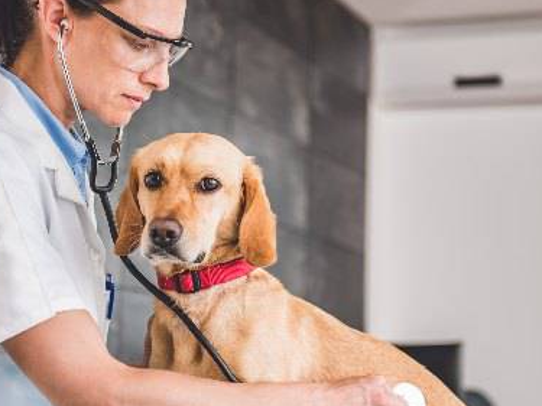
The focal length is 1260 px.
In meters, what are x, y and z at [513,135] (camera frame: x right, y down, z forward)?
(1.07, -0.30, 5.50)

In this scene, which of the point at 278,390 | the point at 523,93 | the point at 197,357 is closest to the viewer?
the point at 278,390

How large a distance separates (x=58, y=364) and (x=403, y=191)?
15.0ft

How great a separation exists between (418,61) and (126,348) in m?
2.43

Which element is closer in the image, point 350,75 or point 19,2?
point 19,2

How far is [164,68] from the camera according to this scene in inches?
57.5

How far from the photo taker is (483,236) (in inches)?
217

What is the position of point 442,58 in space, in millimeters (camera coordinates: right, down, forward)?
(764, -642, 5580)

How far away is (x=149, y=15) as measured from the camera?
4.60 ft

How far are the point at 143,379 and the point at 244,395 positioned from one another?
109mm

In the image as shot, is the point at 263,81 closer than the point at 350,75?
Yes

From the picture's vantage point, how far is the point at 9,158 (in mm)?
1258

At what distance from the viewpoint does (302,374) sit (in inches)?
63.1

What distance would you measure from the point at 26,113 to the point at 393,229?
14.5 ft

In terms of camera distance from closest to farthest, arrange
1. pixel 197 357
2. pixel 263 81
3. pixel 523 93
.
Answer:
pixel 197 357, pixel 263 81, pixel 523 93

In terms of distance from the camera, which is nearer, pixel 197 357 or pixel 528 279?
pixel 197 357

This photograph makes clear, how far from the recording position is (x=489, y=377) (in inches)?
212

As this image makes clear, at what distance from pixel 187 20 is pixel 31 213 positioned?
2784 millimetres

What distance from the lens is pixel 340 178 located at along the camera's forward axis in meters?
5.29

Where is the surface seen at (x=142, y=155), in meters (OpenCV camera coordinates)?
(-0.17, -0.06, 1.62)

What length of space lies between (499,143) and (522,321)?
2.59 ft

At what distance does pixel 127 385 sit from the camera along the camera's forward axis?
3.97ft

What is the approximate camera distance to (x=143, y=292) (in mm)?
3815
